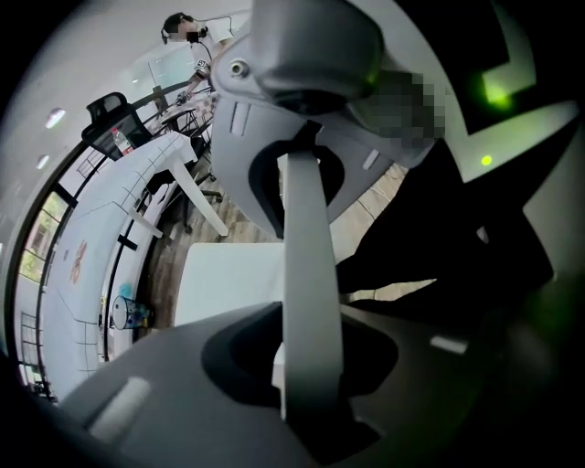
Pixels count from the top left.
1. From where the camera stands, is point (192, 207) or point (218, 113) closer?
Point (218, 113).
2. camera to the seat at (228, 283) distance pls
415 mm.
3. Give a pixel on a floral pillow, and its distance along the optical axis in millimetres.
Floral pillow not found.
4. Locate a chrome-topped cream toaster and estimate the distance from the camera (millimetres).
Not found.
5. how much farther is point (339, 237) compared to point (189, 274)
624 mm.
